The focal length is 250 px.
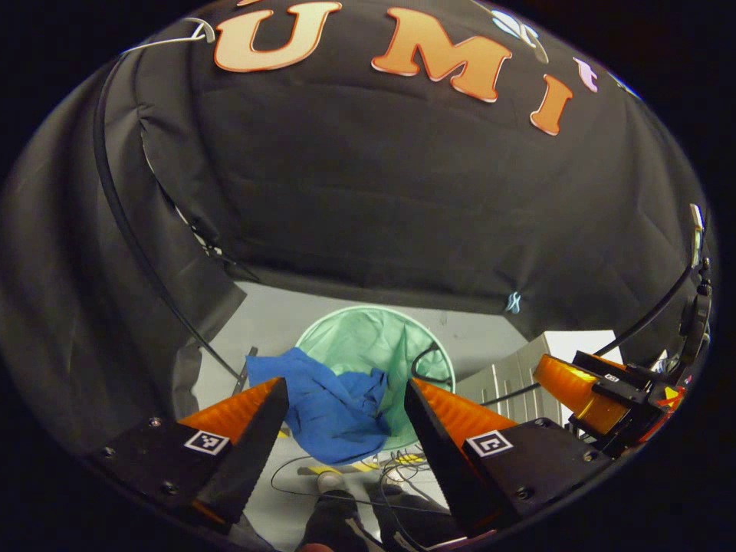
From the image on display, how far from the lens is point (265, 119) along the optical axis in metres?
0.484

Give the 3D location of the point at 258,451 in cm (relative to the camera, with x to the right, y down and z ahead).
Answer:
(-4.9, 9.3, 7.7)

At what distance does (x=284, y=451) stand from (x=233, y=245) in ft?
2.881

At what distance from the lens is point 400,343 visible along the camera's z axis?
0.631 metres

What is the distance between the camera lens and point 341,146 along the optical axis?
0.593 meters

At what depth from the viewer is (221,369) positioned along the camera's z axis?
2.367 ft

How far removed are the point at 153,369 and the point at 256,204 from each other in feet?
2.432

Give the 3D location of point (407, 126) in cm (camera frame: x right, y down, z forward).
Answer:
(11.3, -44.9, 53.4)

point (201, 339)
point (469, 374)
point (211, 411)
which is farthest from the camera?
point (469, 374)

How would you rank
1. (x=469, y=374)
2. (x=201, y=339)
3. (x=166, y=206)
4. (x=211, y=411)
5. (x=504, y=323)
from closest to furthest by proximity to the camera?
1. (x=211, y=411)
2. (x=201, y=339)
3. (x=166, y=206)
4. (x=469, y=374)
5. (x=504, y=323)

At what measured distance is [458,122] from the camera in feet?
1.617

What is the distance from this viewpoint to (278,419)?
4.66 inches

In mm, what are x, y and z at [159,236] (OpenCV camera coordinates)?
(-662, -148, 561)

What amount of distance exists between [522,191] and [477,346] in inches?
31.50

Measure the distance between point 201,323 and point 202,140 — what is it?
736mm

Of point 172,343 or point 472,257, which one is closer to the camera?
point 172,343

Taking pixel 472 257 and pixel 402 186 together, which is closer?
pixel 402 186

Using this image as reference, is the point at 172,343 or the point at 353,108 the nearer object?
the point at 353,108

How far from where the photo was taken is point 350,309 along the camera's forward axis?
55.5 centimetres

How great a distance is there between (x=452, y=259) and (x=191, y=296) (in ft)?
3.344

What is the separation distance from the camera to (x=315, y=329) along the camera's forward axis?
522 mm

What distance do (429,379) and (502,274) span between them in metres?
0.740

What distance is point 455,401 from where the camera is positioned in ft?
0.374
